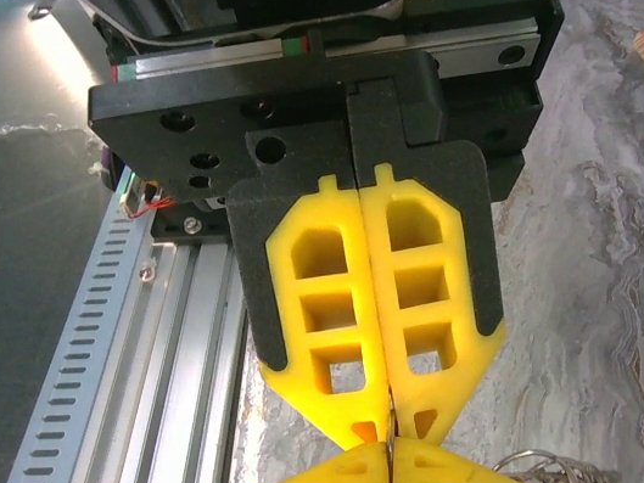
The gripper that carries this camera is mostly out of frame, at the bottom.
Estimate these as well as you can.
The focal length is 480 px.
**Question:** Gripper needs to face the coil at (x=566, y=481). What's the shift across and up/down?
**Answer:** The move is 4.0 inches to the right and 5.6 inches down.

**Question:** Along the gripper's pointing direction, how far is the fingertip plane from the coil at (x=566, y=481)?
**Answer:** Approx. 4.9 inches.

